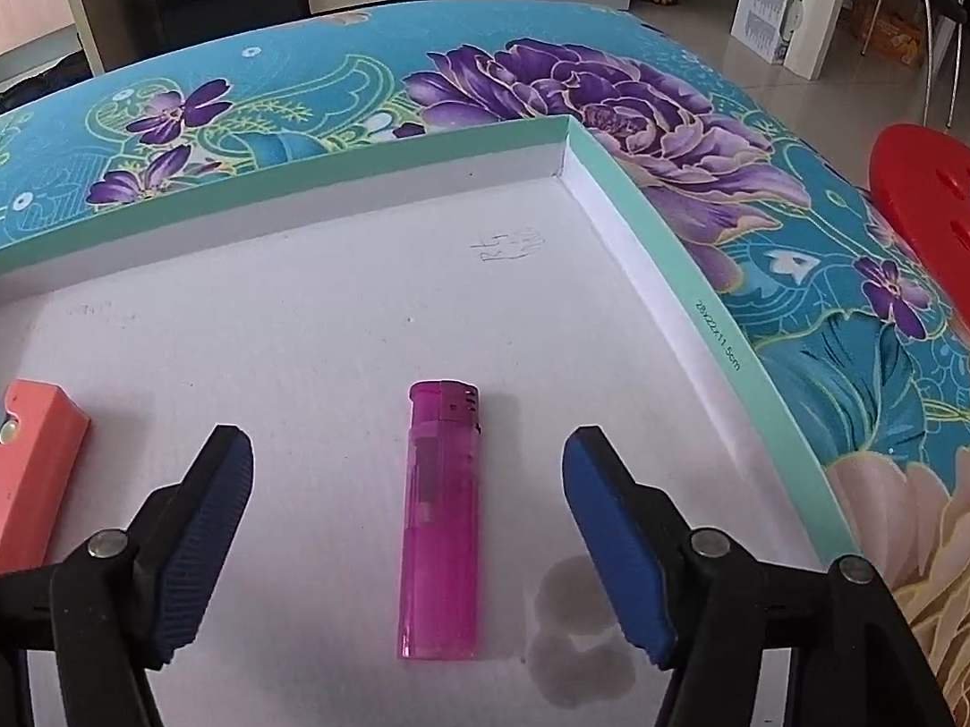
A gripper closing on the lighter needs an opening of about 20 millimetres.
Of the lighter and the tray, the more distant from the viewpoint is the tray.
